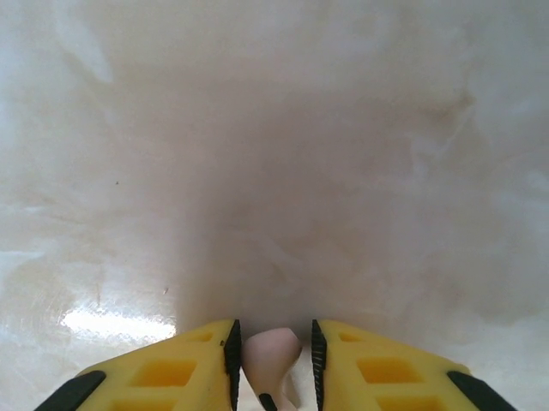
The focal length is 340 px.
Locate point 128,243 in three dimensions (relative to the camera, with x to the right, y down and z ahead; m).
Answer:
(-0.038, 0.009, 0.088)

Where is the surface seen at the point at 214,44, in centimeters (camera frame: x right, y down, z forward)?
(-1.4, -3.8, 7.8)

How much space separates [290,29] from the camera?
77 mm

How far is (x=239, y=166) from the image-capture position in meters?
0.084

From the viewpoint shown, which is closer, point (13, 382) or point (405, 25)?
point (405, 25)

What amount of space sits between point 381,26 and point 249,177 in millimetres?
46

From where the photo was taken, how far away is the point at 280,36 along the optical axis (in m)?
0.077

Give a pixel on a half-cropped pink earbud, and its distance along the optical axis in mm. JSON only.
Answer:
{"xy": [270, 350], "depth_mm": 87}

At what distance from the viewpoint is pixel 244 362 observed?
0.089 meters

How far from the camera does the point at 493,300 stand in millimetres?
90

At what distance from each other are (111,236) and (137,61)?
44mm

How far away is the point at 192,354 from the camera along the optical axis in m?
0.070

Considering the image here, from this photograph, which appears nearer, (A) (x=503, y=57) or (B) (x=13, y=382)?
(A) (x=503, y=57)

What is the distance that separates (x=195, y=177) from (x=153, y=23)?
0.120 feet

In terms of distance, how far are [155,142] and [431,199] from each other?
70 millimetres

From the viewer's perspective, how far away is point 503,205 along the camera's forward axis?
0.276ft

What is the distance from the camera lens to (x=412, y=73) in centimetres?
7.8
